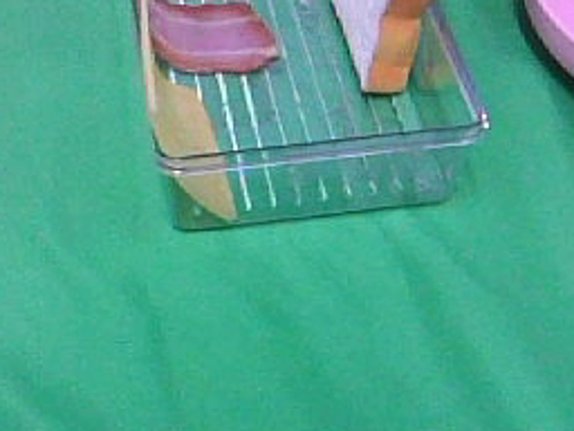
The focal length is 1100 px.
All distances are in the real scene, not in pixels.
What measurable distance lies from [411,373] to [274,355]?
52 millimetres

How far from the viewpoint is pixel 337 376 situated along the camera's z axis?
421 millimetres

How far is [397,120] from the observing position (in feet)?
1.671

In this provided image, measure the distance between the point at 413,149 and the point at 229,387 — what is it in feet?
0.390

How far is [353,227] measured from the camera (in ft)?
1.536

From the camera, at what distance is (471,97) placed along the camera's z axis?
462 millimetres

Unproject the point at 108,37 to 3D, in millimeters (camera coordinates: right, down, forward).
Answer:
(-87, -87, 538)

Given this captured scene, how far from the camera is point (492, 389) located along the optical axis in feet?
1.381

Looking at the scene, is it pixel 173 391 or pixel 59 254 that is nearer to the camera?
pixel 173 391

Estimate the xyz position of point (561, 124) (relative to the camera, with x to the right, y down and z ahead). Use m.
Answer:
(0.125, -0.041, 0.514)

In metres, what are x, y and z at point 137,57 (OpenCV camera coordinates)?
(-0.072, -0.076, 0.530)

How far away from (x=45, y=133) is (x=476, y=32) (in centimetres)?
21.7

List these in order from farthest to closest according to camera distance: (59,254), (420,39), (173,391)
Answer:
(420,39)
(59,254)
(173,391)

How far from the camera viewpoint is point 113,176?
479 mm

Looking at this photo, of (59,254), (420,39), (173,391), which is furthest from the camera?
(420,39)

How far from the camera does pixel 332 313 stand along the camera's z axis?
17.28 inches

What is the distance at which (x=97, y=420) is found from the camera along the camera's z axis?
1.320 feet

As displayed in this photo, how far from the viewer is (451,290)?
1.476ft

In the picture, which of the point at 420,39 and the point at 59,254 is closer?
the point at 59,254

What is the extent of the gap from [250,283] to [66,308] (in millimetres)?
74

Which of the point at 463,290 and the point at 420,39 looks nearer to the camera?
the point at 463,290

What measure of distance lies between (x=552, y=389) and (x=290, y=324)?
0.332 ft

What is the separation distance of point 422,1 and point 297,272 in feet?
0.422
